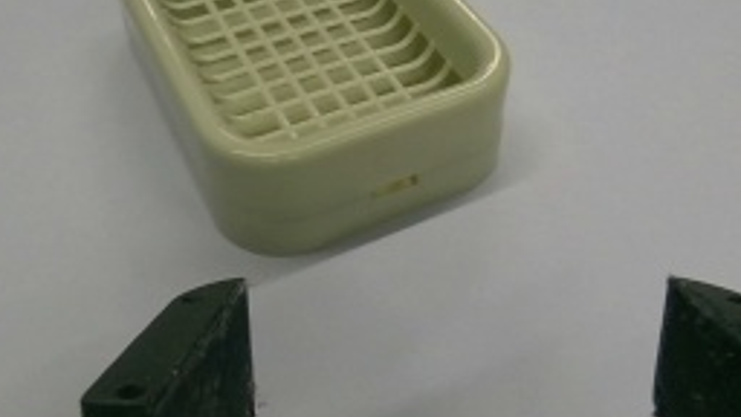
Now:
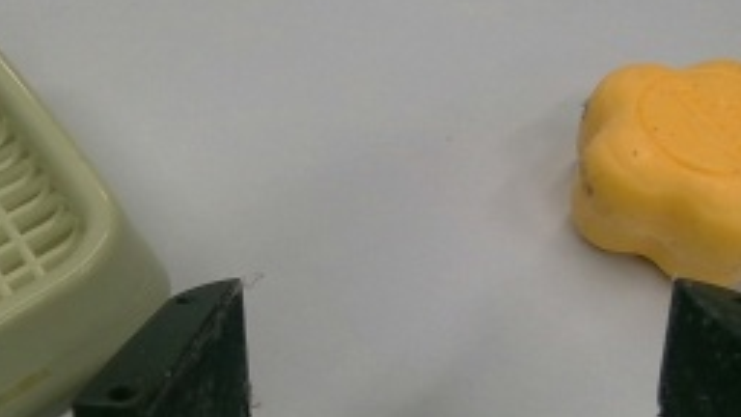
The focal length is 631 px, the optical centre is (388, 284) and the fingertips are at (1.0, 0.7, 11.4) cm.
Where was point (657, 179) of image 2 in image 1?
out of view
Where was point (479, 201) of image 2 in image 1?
out of view
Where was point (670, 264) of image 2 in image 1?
out of view
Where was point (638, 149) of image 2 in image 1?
out of view
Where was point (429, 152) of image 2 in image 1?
[731, 83]
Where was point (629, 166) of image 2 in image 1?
out of view
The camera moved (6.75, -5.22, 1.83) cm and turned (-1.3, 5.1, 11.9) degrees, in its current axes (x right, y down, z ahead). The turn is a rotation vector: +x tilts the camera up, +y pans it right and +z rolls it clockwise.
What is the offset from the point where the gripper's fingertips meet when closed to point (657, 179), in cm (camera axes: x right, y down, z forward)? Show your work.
In image 1: out of view, so can't triangulate
Depth by eye ≈ 15.2 cm
Right of the camera = (x − centre x) × depth ÷ focal length = (657 − 388) × 15.2 ÷ 631 = 6.5 cm
Down from the camera = (y − centre y) × depth ÷ focal length = (179 − 284) × 15.2 ÷ 631 = -2.5 cm
Offset = (right, down, depth) − fingertips = (6.5, -2.5, 15.2) − (1.0, 0.7, 11.4) = (5.5, -3.2, 3.8) cm
Between the fingers? no
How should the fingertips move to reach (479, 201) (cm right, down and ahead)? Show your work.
In image 1: out of view, so can't triangulate
Depth by eye ≈ 19.1 cm
Right of the camera = (x − centre x) × depth ÷ focal length = (479 − 388) × 19.1 ÷ 631 = 2.8 cm
Down from the camera = (y − centre y) × depth ÷ focal length = (201 − 284) × 19.1 ÷ 631 = -2.5 cm
Offset = (right, down, depth) − fingertips = (2.8, -2.5, 19.1) − (1.0, 0.7, 11.4) = (1.8, -3.2, 7.7) cm
Between the fingers? no
